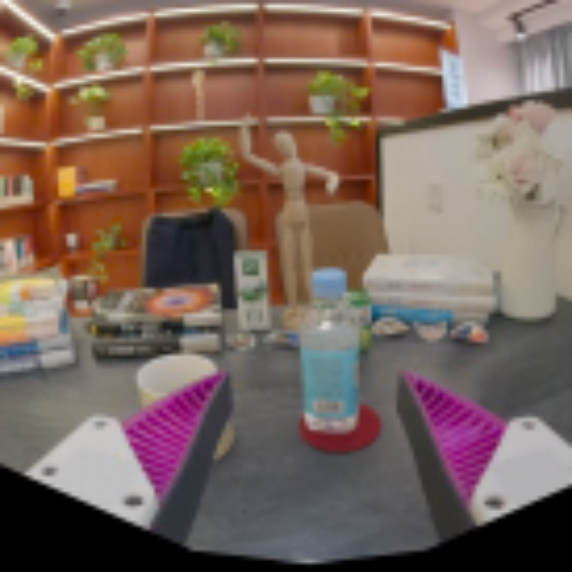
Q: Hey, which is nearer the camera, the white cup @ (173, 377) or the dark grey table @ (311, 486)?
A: Weighing the white cup @ (173, 377) against the dark grey table @ (311, 486) for camera distance, the nearer is the dark grey table.
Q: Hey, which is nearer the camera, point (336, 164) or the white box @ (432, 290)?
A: Weighing point (336, 164) against the white box @ (432, 290) for camera distance, the nearer is the white box @ (432, 290).
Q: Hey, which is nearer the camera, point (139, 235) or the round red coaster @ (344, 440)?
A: Weighing point (139, 235) against the round red coaster @ (344, 440) for camera distance, the nearer is the round red coaster @ (344, 440).
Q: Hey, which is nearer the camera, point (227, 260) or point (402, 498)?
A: Weighing point (227, 260) against point (402, 498) for camera distance, the nearer is point (402, 498).
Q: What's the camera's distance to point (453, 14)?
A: Judging by eye, point (453, 14) is 2097 millimeters from the camera.
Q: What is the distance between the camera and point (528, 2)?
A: From the lens, point (528, 2) is about 1568 millimeters away.
